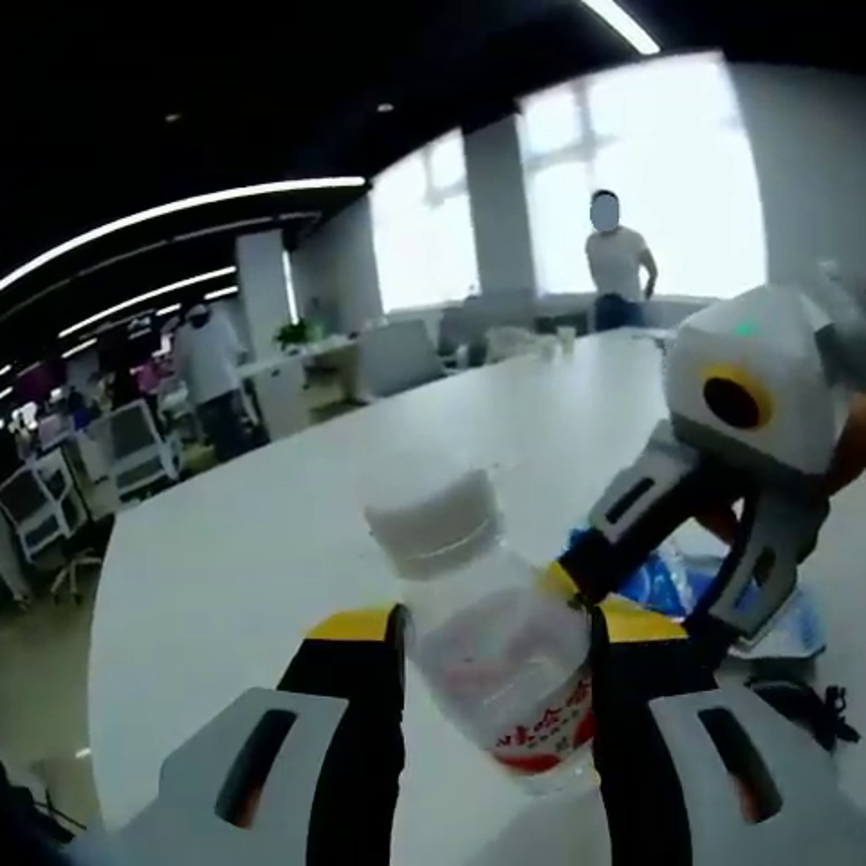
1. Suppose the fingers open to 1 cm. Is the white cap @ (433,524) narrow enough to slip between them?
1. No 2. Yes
1.
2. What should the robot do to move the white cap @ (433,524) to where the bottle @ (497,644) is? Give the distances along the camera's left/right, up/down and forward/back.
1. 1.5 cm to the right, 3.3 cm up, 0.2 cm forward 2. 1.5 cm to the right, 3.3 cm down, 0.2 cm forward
2.
